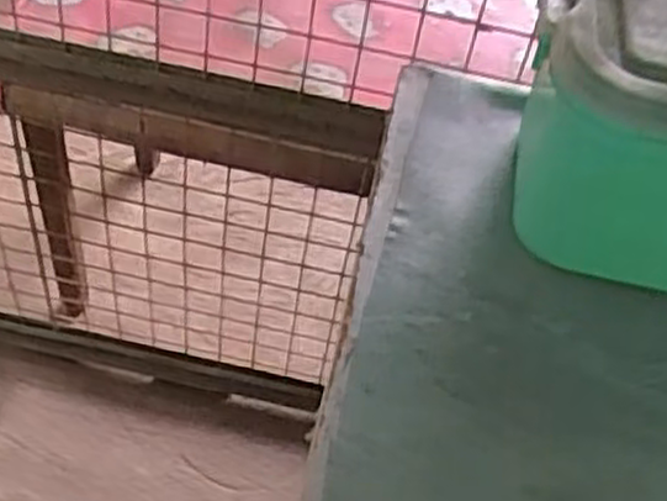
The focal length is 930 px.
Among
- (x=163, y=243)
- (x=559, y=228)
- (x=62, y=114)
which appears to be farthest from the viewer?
(x=163, y=243)

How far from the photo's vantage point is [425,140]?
0.96 metres

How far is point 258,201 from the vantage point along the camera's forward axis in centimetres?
132.5

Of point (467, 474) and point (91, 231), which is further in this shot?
point (91, 231)

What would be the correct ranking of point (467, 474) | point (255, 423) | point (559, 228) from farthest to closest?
point (255, 423) > point (559, 228) > point (467, 474)

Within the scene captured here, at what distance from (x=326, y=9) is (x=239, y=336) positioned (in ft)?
1.89

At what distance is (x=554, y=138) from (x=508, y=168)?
0.18 metres

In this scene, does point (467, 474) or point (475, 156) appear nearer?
point (467, 474)

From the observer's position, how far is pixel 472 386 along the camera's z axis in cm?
74.7

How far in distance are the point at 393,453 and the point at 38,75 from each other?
76.0 cm

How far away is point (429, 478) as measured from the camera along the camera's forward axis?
2.277 feet

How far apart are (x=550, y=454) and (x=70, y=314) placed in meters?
1.18

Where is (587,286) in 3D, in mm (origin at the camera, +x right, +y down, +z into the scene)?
(228, 34, 847)

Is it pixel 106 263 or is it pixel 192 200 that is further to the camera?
pixel 106 263

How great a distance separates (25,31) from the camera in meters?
1.14

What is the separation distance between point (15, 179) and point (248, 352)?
0.52m

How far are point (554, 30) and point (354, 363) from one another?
0.30 metres

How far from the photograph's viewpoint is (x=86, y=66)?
3.793ft

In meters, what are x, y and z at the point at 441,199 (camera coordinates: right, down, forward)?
(0.105, -0.049, 0.909)

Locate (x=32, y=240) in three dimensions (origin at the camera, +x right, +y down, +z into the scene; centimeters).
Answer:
(-50.1, -1.7, 152.1)

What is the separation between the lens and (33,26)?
1.14 meters

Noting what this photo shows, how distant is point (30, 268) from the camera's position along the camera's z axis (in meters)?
1.59

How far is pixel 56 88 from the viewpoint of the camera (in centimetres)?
121.3
